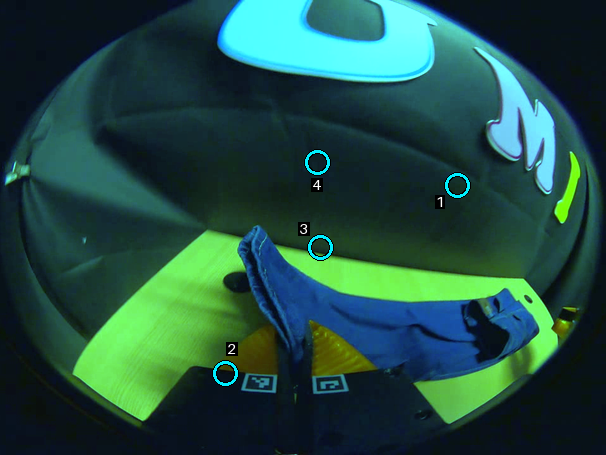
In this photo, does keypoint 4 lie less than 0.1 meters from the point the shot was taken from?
Nope
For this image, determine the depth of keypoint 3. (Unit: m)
0.39
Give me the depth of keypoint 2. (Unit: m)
0.06
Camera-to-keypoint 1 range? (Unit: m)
0.24
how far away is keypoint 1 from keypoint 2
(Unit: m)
0.36
